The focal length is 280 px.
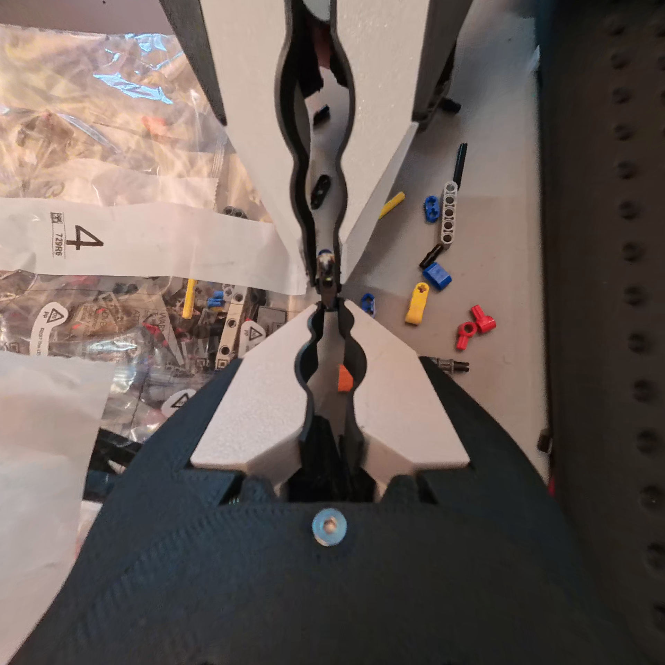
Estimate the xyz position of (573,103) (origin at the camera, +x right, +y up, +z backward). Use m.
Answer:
(0.133, 0.126, -0.154)

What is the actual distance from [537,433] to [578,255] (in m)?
0.09

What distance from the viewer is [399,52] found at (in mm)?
79

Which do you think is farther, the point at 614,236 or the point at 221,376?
the point at 614,236

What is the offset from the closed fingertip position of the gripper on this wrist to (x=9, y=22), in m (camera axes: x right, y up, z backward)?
(-0.286, 0.258, -0.095)

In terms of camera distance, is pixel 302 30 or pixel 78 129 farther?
pixel 78 129

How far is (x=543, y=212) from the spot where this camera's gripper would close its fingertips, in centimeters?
13.6

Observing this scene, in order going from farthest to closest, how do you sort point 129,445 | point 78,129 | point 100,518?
1. point 78,129
2. point 129,445
3. point 100,518

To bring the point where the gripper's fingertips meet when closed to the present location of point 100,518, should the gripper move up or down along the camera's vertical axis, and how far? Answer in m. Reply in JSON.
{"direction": "down", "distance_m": 0.051}

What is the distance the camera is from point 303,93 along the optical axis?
0.372ft

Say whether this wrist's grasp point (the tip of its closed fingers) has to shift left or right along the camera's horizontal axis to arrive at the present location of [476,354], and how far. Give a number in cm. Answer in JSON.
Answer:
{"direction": "right", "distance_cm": 7.9}

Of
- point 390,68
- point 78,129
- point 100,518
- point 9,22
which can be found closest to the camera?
point 100,518

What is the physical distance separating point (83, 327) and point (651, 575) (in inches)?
10.84

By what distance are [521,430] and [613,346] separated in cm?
5.7

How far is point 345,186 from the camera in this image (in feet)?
0.33

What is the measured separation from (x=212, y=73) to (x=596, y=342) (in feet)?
0.62

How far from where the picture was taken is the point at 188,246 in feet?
0.49

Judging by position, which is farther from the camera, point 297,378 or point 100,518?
point 297,378

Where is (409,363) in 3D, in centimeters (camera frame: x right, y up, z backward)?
(2.5, -1.0, -9.2)

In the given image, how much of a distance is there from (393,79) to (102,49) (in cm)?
20.4

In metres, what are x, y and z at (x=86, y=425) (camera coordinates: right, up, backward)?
(-0.086, -0.033, -0.097)

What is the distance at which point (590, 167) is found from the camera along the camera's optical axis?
0.472ft

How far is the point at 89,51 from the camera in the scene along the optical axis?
6.63 inches

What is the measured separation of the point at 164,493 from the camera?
0.06 metres

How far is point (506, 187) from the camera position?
169 mm

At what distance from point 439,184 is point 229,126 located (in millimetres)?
132

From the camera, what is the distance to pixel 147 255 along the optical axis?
14.8cm
